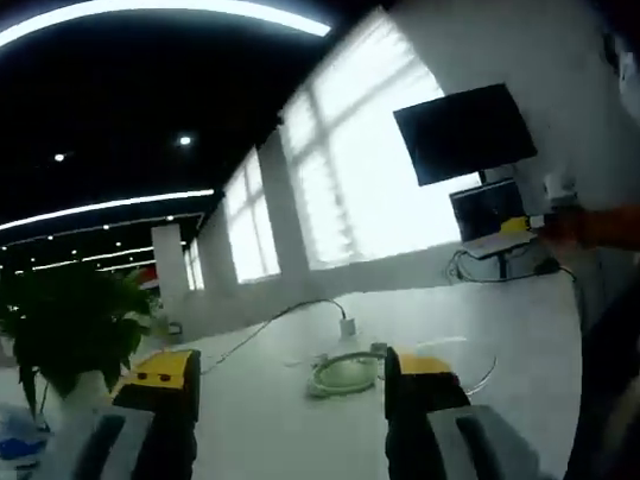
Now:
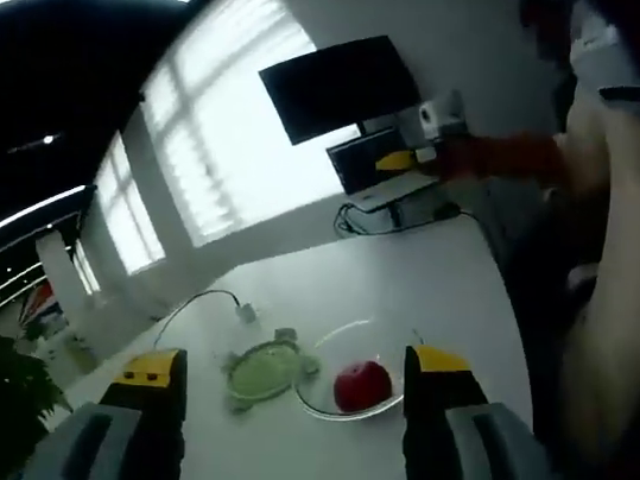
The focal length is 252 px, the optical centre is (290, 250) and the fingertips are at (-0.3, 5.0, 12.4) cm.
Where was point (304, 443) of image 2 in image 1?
[365, 433]
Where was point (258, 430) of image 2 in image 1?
[328, 415]
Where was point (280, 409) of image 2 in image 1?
[356, 403]
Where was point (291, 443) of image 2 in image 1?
[354, 431]
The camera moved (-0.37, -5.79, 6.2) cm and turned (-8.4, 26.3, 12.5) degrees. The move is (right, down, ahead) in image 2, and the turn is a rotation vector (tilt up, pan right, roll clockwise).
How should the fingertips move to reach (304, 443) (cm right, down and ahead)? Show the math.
Same point in image 1: (365, 433)
Lens distortion: too large to triangulate
Estimated depth ~ 23.7 cm
Right of the camera ~ 1.6 cm
Down from the camera ~ 23.4 cm
From the fingertips = (right, down, depth) - fingertips = (1.6, 23.4, 23.7) - (-0.3, 5.0, 12.4) = (1.9, 18.4, 11.3) cm
Between the fingers? no
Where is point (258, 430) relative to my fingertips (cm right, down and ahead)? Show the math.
Same point in image 1: (328, 415)
Lens distortion: too large to triangulate
Estimated depth ~ 28.0 cm
Right of the camera ~ -4.5 cm
Down from the camera ~ 25.0 cm
From the fingertips = (right, down, depth) - fingertips = (-4.5, 25.0, 28.0) - (-0.3, 5.0, 12.4) = (-4.2, 20.0, 15.6) cm
Between the fingers? no
